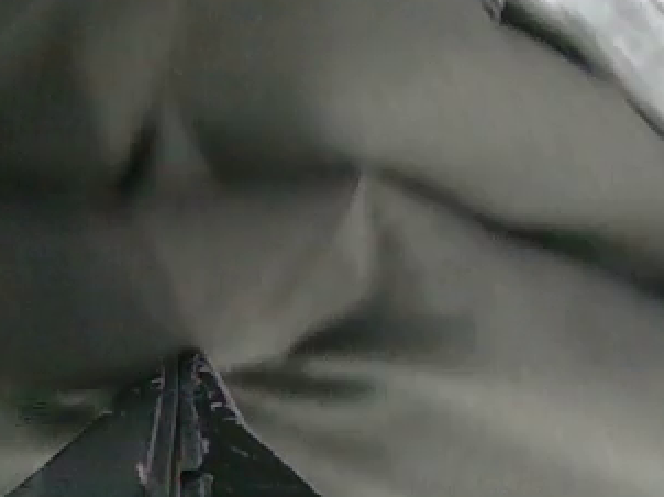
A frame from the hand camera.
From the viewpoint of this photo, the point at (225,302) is 13 cm away.
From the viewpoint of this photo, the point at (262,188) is 13 cm away.
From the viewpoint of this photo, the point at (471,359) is 15 cm away.
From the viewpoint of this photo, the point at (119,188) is 12 cm away.
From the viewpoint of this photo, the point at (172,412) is 11 cm away.
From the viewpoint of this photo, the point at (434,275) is 14 cm away.
